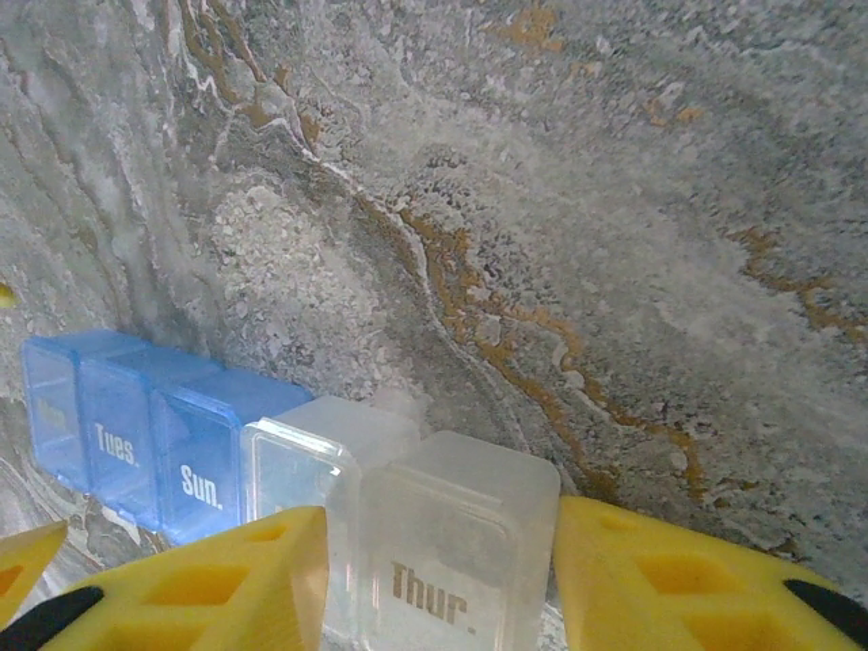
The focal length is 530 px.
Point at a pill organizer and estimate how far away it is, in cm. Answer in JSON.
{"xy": [459, 514], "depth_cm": 8.2}
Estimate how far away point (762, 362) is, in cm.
7.5
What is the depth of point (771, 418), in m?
0.08
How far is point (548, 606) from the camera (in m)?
0.10
